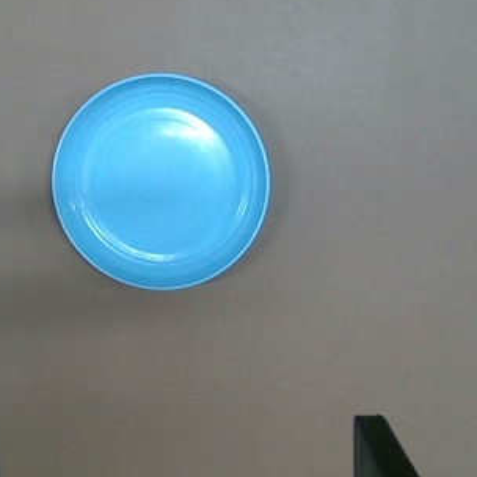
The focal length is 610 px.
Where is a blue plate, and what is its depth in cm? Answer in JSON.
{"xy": [159, 163], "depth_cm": 56.6}
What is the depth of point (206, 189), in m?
0.569
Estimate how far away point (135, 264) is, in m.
0.572
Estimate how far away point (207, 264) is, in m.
0.570
